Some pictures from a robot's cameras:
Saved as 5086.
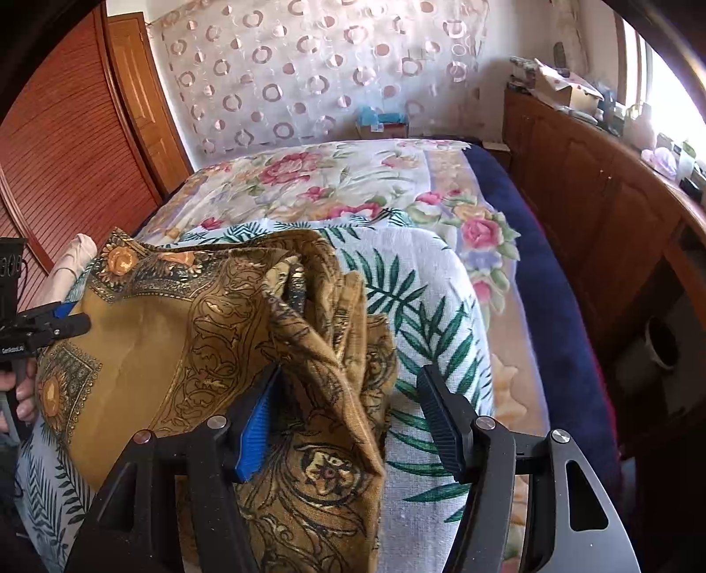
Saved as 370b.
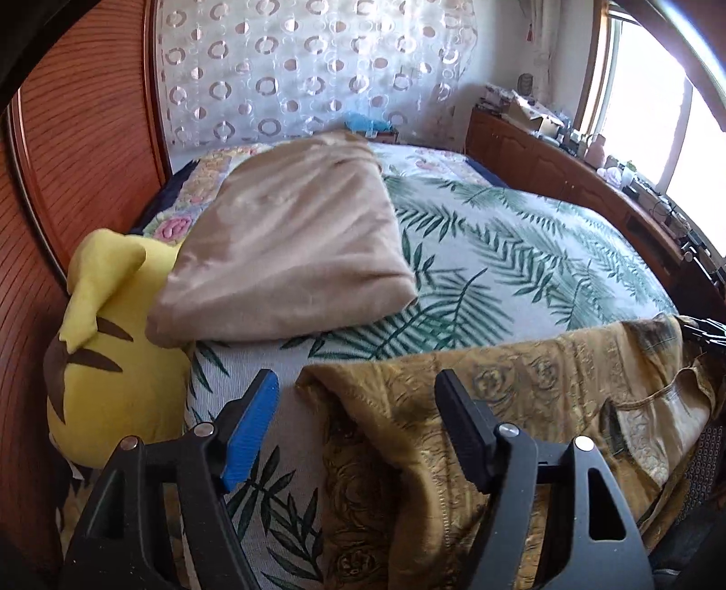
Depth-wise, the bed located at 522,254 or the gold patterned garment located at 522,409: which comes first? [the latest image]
gold patterned garment
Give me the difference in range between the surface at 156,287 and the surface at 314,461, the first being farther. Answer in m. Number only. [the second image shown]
0.21
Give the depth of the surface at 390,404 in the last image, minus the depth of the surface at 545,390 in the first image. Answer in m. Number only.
-0.24
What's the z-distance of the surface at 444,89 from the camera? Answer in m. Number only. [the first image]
1.30
